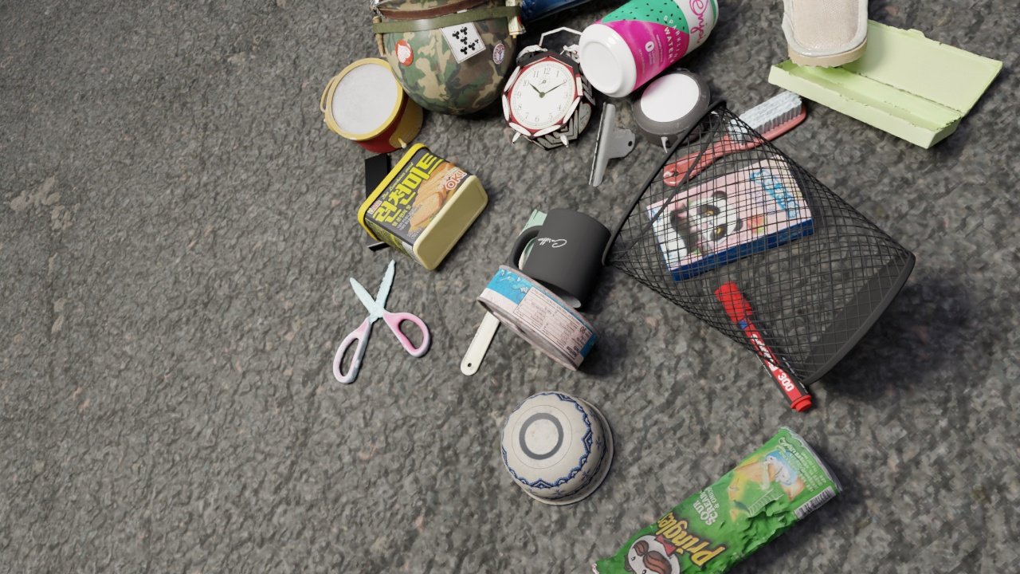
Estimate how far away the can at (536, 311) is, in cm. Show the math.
Edge pixels: (489, 281), (588, 352)
Real size across the line of sight ≈ 12.8 cm
Size in the image = √((588 − 489)² + (352 − 281)²) = 122 px
Focal length ≈ 730 px
Depth = focal length × real size / size in the image = 730 × 12.8 / 122 = 76.6 cm
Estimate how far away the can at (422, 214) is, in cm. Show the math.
Edge pixels: (456, 165), (390, 246)
Real size across the line of sight ≈ 13.2 cm
Size in the image = √((456 − 390)² + (246 − 165)²) = 104 px
Depth = focal length × real size / size in the image = 730 × 13.2 / 104 = 92.7 cm
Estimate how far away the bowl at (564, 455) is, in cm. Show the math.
Edge pixels: (556, 391), (556, 505)
Real size across the line of sight ≈ 11.5 cm
Size in the image = 505 − 391 = 114 px
Depth = focal length × real size / size in the image = 730 × 11.5 / 114 = 73.6 cm
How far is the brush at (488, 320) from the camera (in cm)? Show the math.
Edge pixels: (541, 211), (465, 375)
Real size across the line of sight ≈ 21.4 cm
Size in the image = √((541 − 465)² + (375 − 211)²) = 181 px
Depth = focal length × real size / size in the image = 730 × 21.4 / 181 = 86.3 cm
